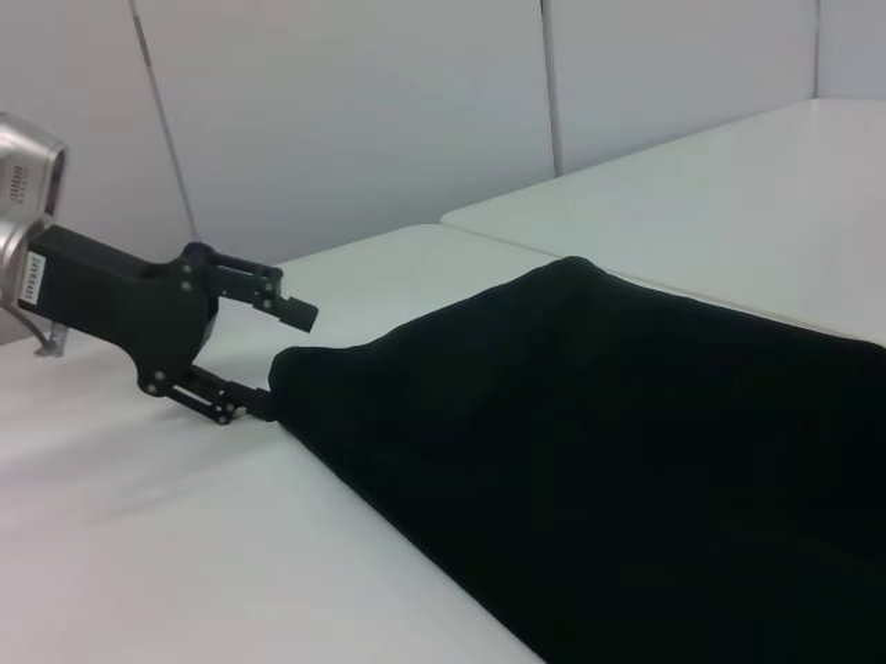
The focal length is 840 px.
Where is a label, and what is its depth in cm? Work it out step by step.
Pixel: (35, 269)
Edges: (29, 303), (37, 255)
Apparent size = sqrt((37 - 29)^2 + (303 - 255)^2) = 49 px
Real size ≈ 2.6 cm
Depth = focal length * real size / apparent size = 840 * 2.6 / 49 = 44.6 cm
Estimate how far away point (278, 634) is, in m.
0.320
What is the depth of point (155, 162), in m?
0.783
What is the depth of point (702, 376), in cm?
45.3
